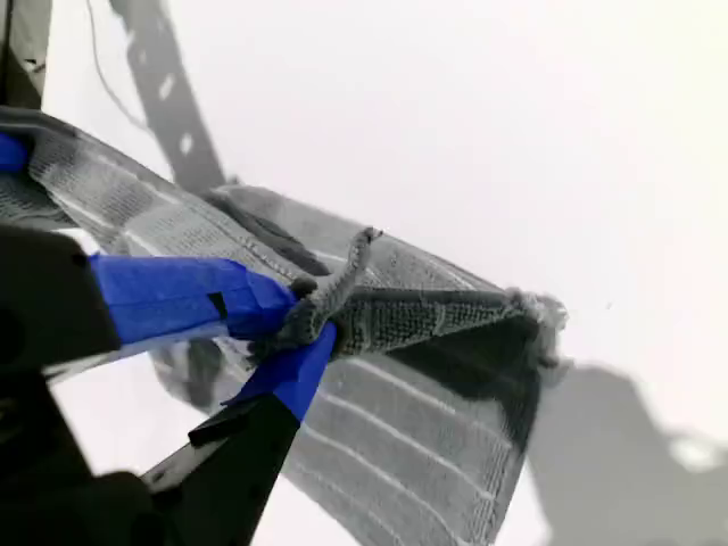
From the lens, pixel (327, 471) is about 26.2 centimeters away.
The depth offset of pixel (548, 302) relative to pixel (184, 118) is -16.2 centimeters.
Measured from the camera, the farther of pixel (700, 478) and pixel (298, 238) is pixel (298, 238).
